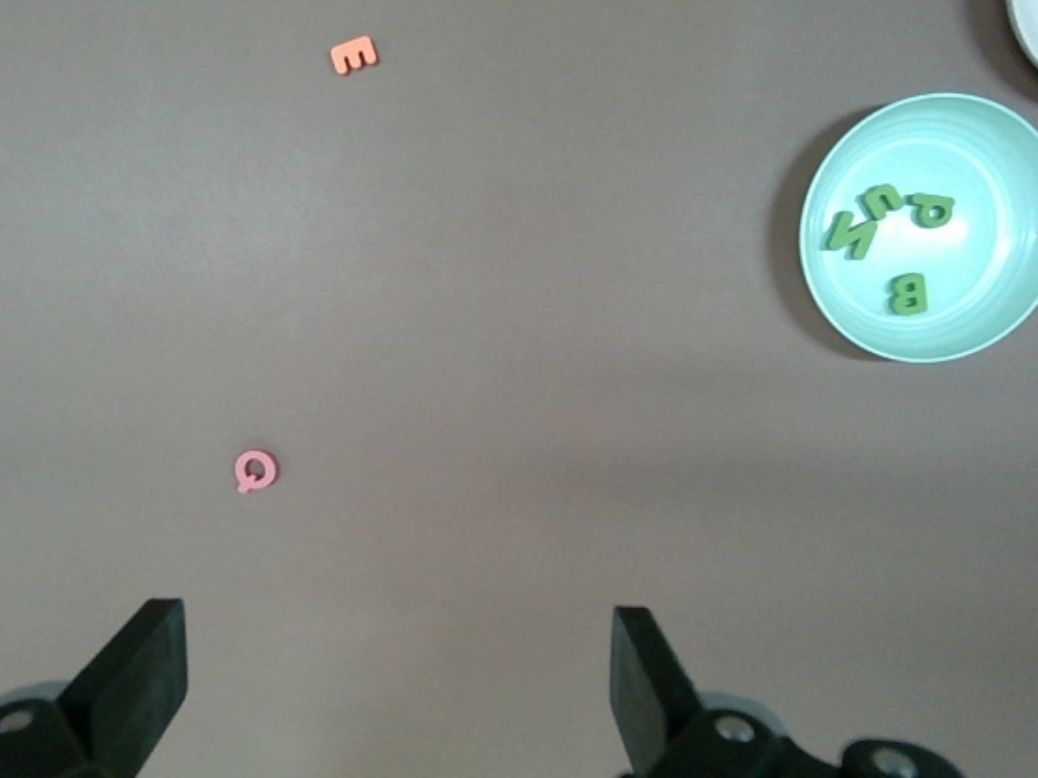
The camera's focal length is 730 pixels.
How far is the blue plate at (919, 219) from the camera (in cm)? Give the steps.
True span ≈ 19.6 cm
Opposite edges: (919, 96), (919, 361)
Apparent span = 361 - 96 = 265 px
Distance from the camera = focal length · true span / apparent span = 730 · 19.6 / 265 = 54.0 cm
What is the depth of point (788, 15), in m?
0.54
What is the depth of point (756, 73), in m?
0.55
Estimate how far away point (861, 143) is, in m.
0.54
